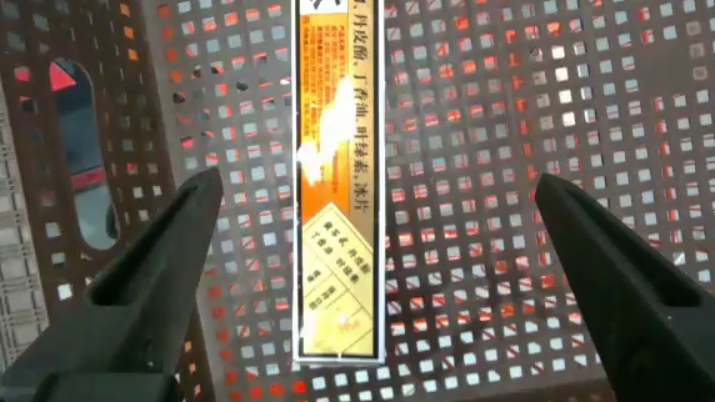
Q1. Between the surface at (476, 95) and the box at (336, 157), which is at greater depth? Tell me briefly.
A1. The surface at (476, 95), I'd say.

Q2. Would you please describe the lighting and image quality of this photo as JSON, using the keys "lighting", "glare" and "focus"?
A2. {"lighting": "bright, with light showing through the holes of the basket", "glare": "strong bright reflection on the shiny surface of the package", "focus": "somewhat soft, with the larger printed characters still legible"}

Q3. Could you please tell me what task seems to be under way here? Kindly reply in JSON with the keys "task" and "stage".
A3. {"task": "picking up or placing a long, narrow package in a perforated basket", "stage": "gripper open, with the package between its fingers but not visibly grasped"}

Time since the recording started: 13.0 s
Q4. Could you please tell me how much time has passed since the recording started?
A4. 13.0 seconds

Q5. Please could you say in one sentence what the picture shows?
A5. A long, narrow orange and yellow package with Chinese writing lies in a brown perforated plastic basket, with two dark gripper fingers reaching in from either side.

